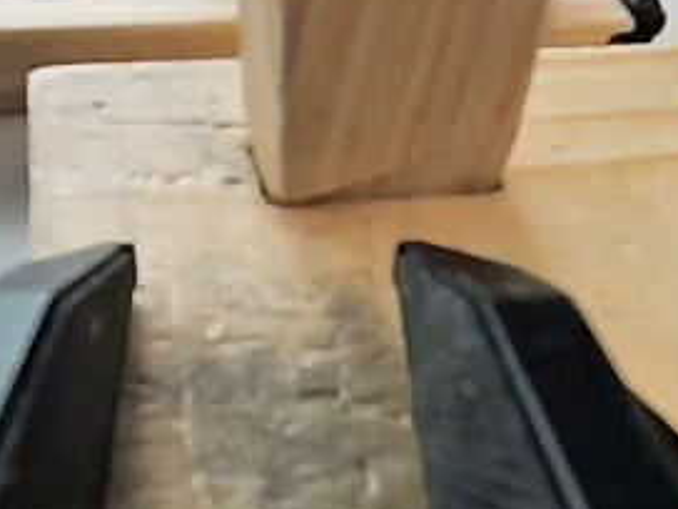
Of the pair the spot at (x=509, y=373) and the spot at (x=175, y=63), the one farther out is the spot at (x=175, y=63).
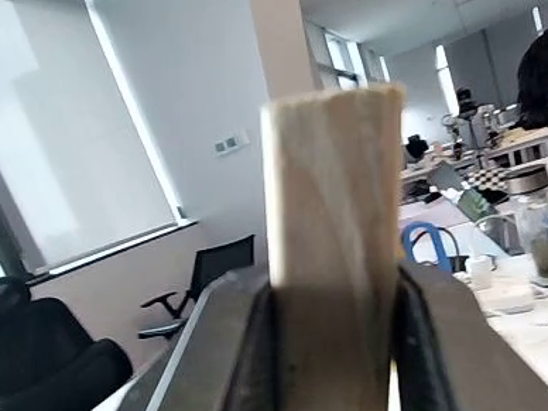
Of the pair the spot at (x=287, y=146) and the spot at (x=2, y=187), the one farther out is the spot at (x=2, y=187).
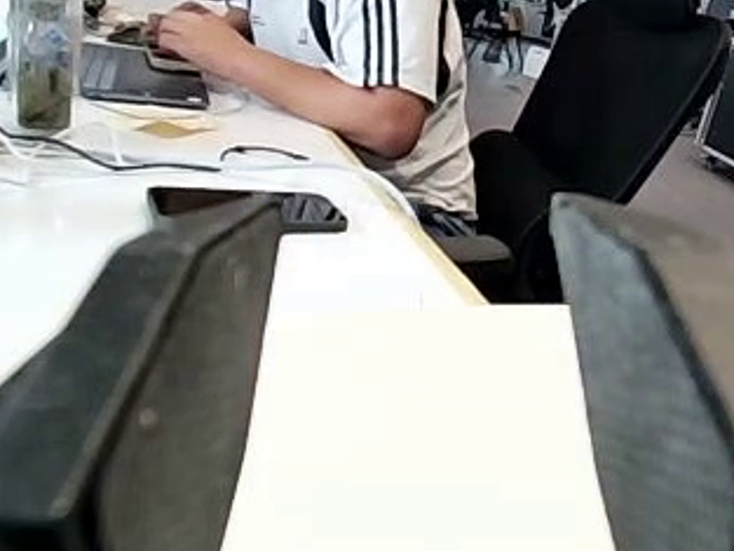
Of the pair the spot at (x=383, y=139) and the spot at (x=111, y=193), the one farther out is the spot at (x=383, y=139).
